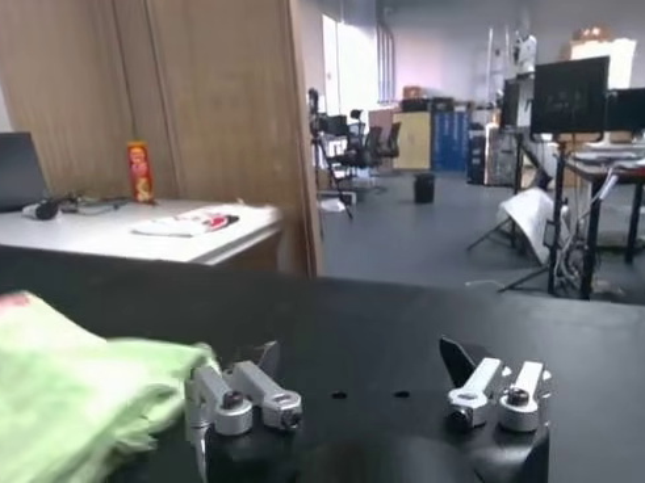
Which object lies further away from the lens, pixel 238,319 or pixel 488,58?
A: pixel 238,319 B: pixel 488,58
B
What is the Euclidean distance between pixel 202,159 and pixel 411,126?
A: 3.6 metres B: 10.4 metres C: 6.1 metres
C
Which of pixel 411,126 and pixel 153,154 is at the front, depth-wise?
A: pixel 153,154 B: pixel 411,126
A
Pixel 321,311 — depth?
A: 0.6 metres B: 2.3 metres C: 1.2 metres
A
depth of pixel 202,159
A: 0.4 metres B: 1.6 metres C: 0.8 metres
B
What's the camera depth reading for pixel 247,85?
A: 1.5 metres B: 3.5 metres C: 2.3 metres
A
